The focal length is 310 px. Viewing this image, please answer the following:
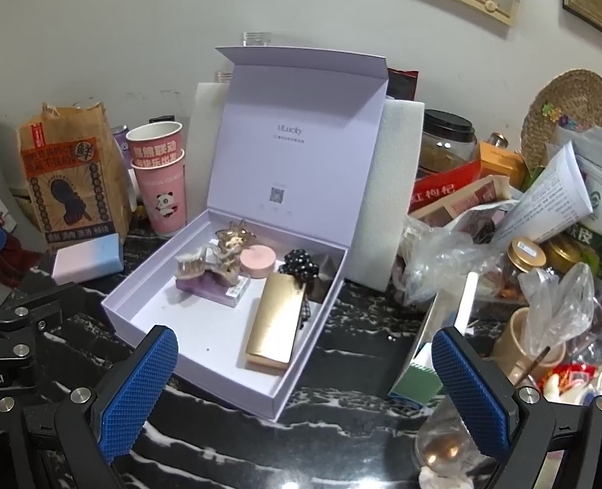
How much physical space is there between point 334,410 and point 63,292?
267 millimetres

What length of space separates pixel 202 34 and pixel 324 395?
0.671 meters

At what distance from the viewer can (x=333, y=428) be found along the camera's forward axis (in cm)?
27.0

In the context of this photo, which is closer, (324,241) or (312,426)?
(312,426)

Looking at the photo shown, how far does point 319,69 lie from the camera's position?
0.362 metres

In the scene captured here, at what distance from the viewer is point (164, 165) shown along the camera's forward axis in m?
0.408

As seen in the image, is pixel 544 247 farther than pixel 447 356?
Yes

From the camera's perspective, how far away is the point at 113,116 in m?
0.643

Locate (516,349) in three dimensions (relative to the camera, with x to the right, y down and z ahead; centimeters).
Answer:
(22.4, 11.2, 25.5)

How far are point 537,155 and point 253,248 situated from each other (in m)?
0.516

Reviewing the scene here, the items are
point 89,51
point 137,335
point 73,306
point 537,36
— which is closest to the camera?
point 73,306

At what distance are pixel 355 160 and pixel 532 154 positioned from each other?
349 mm

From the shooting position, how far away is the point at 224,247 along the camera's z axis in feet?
1.353

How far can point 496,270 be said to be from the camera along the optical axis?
333mm

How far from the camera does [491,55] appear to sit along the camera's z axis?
0.453m

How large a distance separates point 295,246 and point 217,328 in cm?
15.4

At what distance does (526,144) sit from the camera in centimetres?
40.9

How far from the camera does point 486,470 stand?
0.214 m

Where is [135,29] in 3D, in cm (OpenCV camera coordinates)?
(-37.9, -48.5, 50.7)

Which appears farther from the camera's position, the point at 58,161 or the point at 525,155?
the point at 525,155

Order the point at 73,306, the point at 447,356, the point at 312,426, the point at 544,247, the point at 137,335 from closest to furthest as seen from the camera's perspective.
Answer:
the point at 447,356 < the point at 73,306 < the point at 312,426 < the point at 137,335 < the point at 544,247

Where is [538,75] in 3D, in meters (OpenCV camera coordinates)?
(0.507, -0.359, 0.445)

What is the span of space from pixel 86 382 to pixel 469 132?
2.217 feet
